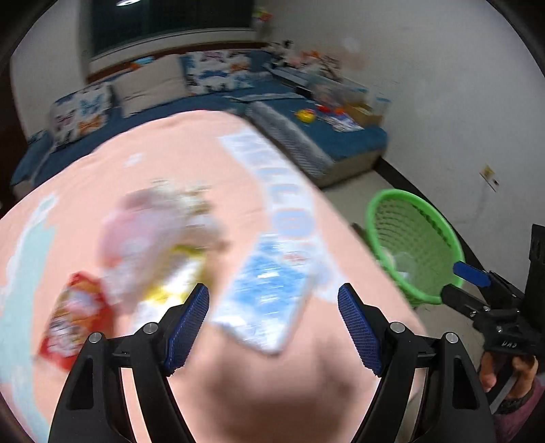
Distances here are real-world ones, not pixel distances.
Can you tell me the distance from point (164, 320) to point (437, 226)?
1.812 feet

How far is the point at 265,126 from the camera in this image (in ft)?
4.17

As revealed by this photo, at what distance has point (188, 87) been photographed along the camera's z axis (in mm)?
1374

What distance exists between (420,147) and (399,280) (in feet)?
4.62

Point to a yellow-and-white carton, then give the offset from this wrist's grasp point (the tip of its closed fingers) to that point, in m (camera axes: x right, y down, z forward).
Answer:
(173,279), offset (-0.082, 0.005, 0.030)

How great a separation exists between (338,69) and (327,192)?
115.4 centimetres

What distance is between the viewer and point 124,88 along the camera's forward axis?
1067 millimetres

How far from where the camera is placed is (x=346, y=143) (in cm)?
110.6

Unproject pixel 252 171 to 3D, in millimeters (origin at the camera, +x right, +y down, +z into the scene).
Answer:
(-32, -98, 336)

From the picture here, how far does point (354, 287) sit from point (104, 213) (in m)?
0.37

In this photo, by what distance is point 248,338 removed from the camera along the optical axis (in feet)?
0.50

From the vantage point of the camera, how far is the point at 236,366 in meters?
0.17

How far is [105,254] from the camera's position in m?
0.14

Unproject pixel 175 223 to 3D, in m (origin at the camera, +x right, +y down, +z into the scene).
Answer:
(-0.074, -0.006, 0.149)

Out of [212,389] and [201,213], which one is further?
[201,213]

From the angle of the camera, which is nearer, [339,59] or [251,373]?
[251,373]

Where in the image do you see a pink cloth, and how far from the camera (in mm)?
(163, 160), 333 mm

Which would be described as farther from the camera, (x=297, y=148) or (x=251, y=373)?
(x=297, y=148)

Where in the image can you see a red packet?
(76, 323)

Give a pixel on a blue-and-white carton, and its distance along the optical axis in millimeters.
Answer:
(265, 296), 174 millimeters

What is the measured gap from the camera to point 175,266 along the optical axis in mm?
167

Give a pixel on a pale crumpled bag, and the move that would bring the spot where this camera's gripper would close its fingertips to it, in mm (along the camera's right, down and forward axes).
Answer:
(150, 231), offset (-93, -35, 12)

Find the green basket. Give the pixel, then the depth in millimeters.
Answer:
(412,238), 464 millimeters
